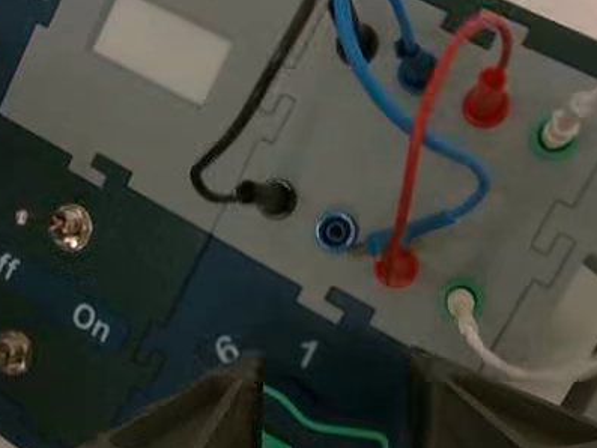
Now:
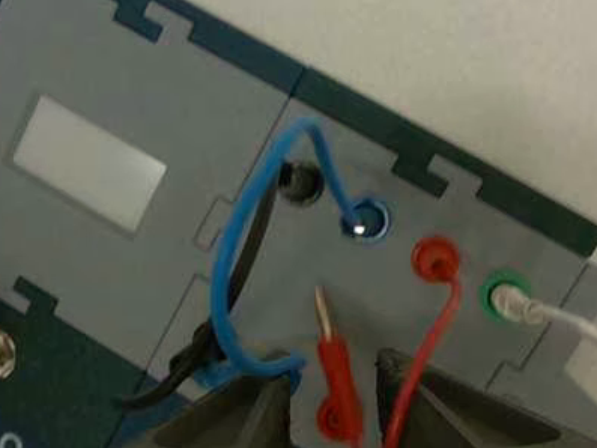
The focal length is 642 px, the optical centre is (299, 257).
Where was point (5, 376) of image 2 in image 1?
[80, 248]
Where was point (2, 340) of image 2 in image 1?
[80, 214]
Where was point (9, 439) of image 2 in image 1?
[83, 309]
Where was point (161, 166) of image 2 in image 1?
[227, 42]
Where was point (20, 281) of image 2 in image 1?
[97, 158]
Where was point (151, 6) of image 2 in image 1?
out of view
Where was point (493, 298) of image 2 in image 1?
[544, 136]
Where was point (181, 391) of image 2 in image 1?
[244, 251]
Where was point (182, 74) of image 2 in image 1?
out of view
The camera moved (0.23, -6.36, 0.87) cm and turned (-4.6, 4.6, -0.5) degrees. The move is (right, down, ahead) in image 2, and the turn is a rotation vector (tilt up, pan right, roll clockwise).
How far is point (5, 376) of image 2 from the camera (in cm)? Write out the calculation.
Match in image 1: (80, 248)
Lens distortion: small
With the camera's turn undone = (80, 248) rotated by (4.6, -4.6, 0.5) degrees = (20, 193)
Disparity in y = 193 - 376 = -183 px
Pixels from centre = 193 - 257 = -64 px
Depth = (focal length * move down - pixels from centre * move ahead) / disparity = (642 * (-6.36) - (-64) * 0.87) / (-183) = (-4083.12 - (-55.68)) / (-183) = -4027.44 / (-183) = 22.0 cm
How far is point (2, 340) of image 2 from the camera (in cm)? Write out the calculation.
Match in image 1: (80, 214)
Lens distortion: small
With the camera's turn undone = (80, 214) rotated by (4.6, -4.6, 0.5) degrees = (19, 157)
Disparity in y = 157 - 340 = -183 px
Pixels from centre = 157 - 257 = -100 px
Depth = (focal length * move down - pixels from centre * move ahead) / disparity = (642 * (-6.36) - (-100) * 0.87) / (-183) = (-4083.12 - (-87)) / (-183) = -3996.12 / (-183) = 21.8 cm
